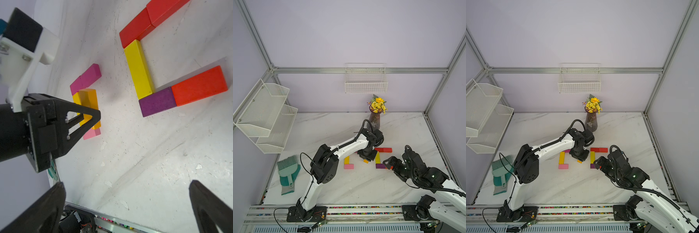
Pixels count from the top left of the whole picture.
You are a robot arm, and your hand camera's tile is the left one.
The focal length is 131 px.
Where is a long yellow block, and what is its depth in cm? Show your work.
Pixel: (140, 68)
Endpoints: (131, 42), (147, 96)
Apparent size = sqrt((147 - 131)^2 + (96 - 42)^2) = 56 px
Physical size: about 9.1 cm
Depth = focal length * physical size / apparent size = 131 * 9.1 / 56 = 21.3 cm
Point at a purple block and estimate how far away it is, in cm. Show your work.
Pixel: (157, 102)
Endpoints: (140, 107), (173, 96)
Apparent size = sqrt((173 - 140)^2 + (107 - 96)^2) = 35 px
Physical size: about 5.8 cm
Depth = focal length * physical size / apparent size = 131 * 5.8 / 35 = 21.7 cm
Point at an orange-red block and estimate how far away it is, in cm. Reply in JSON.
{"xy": [200, 85], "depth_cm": 16.8}
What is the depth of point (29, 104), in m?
0.14
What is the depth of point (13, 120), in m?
0.15
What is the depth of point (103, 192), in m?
0.36
